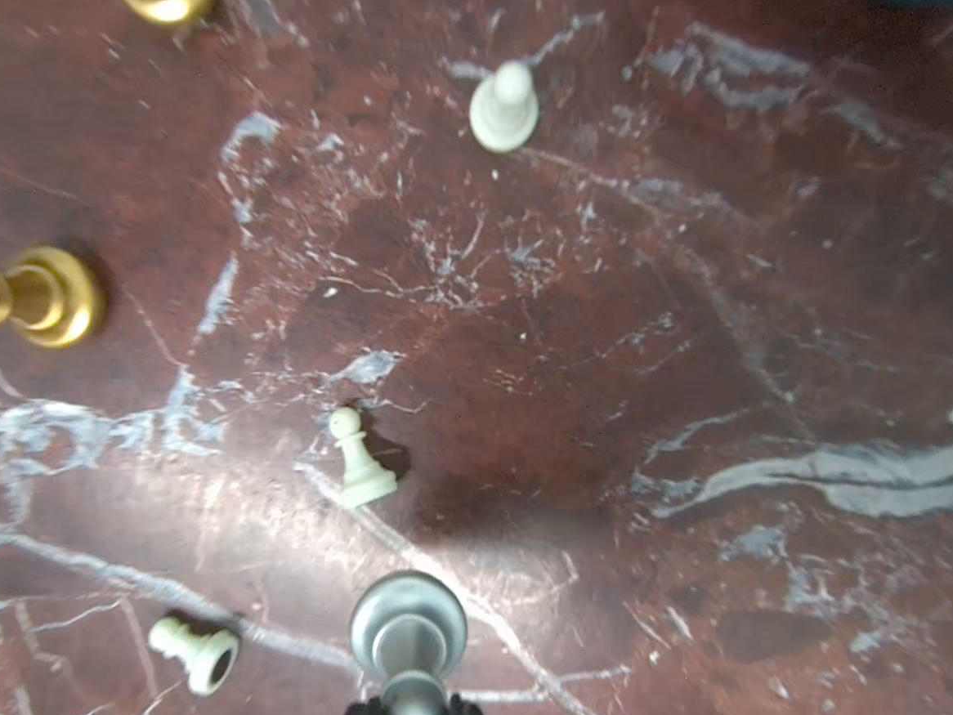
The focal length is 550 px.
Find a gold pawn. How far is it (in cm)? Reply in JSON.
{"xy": [43, 296], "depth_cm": 14.1}
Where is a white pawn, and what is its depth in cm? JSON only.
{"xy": [501, 99], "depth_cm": 11.5}
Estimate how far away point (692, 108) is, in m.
0.13
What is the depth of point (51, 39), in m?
0.14
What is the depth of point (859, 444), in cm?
14.1
